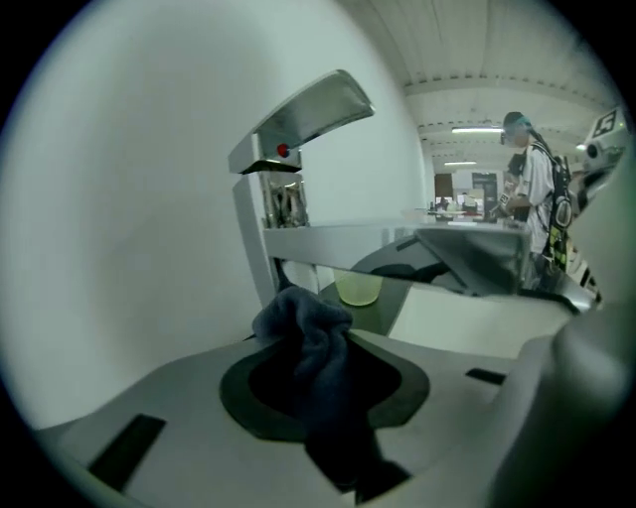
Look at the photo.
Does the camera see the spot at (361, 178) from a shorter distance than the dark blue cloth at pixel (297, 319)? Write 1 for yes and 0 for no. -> 0
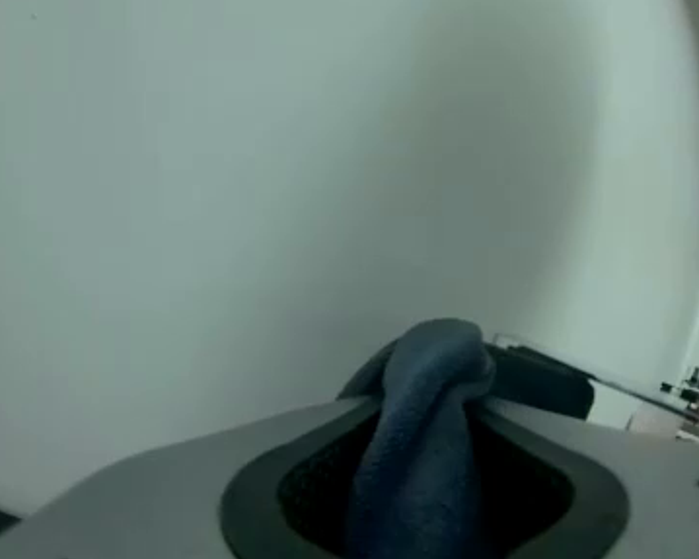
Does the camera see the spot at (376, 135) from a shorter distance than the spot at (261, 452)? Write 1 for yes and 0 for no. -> 0
